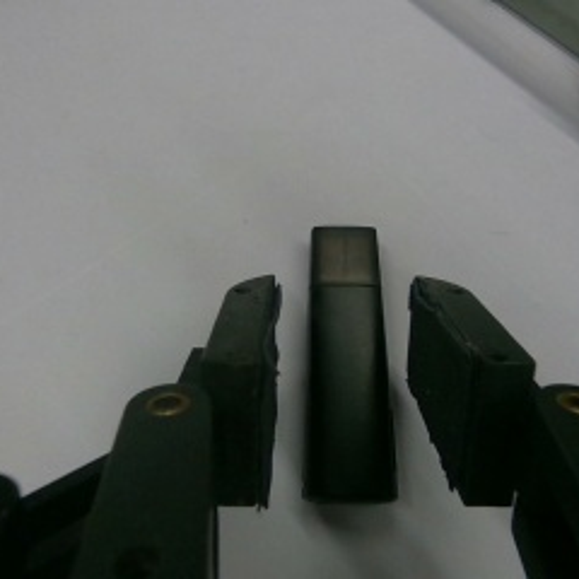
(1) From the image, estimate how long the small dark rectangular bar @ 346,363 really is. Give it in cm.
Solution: 6.0 cm.
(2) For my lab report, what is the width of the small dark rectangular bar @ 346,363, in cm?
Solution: 1.6 cm.
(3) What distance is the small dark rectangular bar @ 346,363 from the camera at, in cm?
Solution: 10.9 cm.
